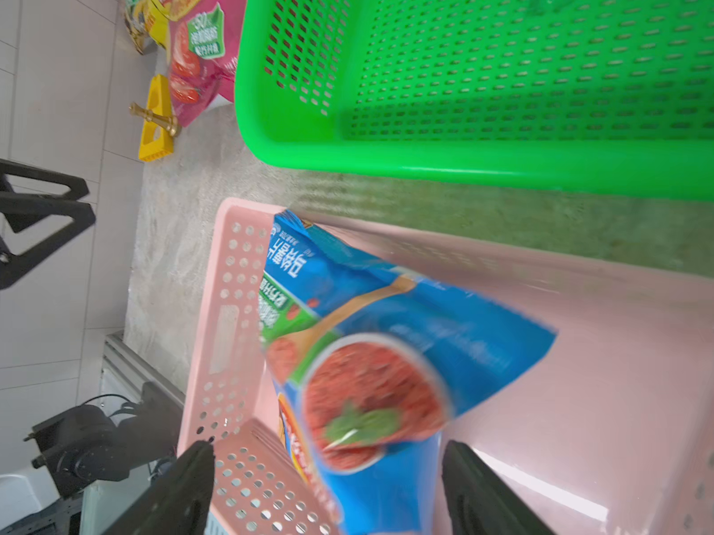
In the plane normal to the approach direction, the tool must move to align with the blue lime bag at 390,350 by 3 centimetres to the right and 0 centimetres up.
The approach-axis offset between the TCP and the pink basket at 624,437 is 5 centimetres.
I need to move sideways to line up with the pink basket at 624,437, and the move is 17 centimetres to the right.
